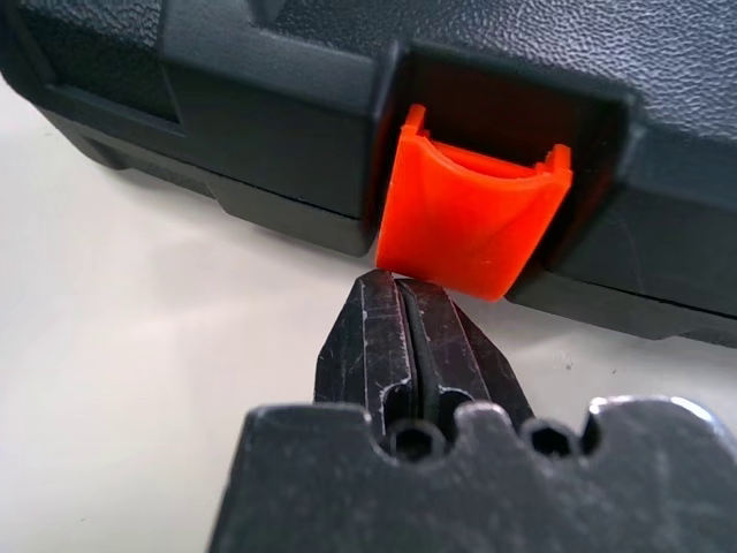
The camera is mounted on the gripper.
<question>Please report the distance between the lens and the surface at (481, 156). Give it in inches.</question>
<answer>2.7 inches</answer>
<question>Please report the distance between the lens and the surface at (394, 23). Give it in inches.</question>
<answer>2.6 inches</answer>
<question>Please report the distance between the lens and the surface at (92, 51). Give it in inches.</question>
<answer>3.0 inches</answer>
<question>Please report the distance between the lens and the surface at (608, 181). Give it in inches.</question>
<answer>2.5 inches</answer>
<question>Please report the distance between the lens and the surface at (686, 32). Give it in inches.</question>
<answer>2.5 inches</answer>
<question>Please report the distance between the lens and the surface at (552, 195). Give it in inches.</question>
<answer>2.7 inches</answer>
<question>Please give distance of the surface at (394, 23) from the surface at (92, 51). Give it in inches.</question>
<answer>2.1 inches</answer>
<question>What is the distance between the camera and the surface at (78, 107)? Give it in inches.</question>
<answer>3.6 inches</answer>
